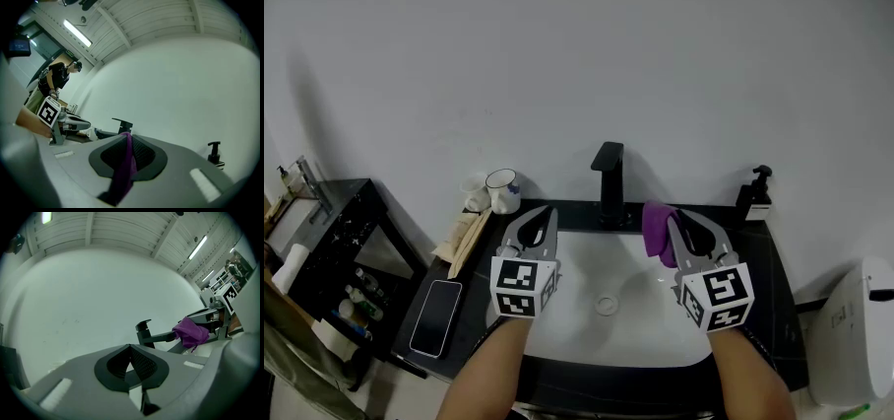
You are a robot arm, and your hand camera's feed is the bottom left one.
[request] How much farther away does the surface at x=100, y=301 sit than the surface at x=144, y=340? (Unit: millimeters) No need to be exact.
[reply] Around 92 millimeters.
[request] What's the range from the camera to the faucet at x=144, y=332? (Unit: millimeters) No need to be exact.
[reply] Around 228 millimeters.
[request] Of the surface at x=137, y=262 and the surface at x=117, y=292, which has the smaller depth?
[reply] The surface at x=117, y=292.
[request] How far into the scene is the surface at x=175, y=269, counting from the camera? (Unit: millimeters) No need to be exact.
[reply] Around 2288 millimeters.
